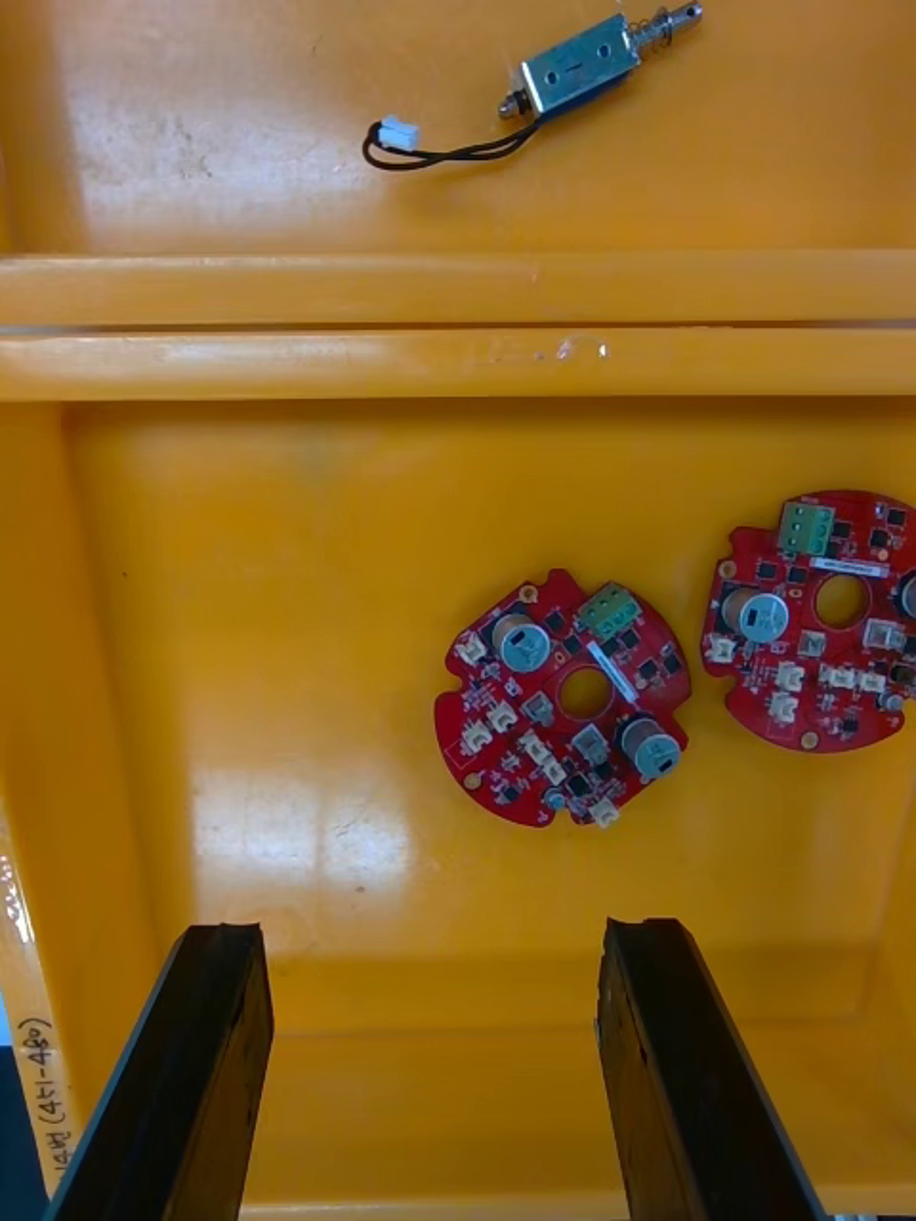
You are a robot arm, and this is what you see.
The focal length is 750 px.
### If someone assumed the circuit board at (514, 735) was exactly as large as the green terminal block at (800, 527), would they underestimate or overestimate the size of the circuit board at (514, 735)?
underestimate

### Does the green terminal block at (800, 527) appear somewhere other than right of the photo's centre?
no

